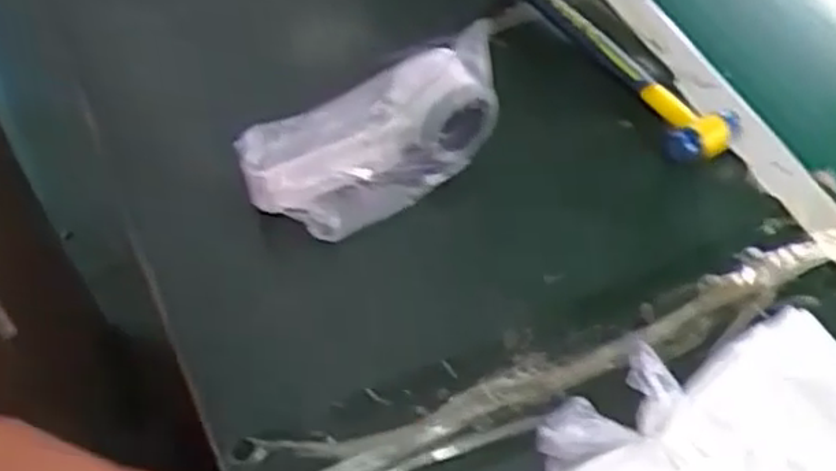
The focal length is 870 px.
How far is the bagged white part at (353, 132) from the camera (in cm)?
57.7
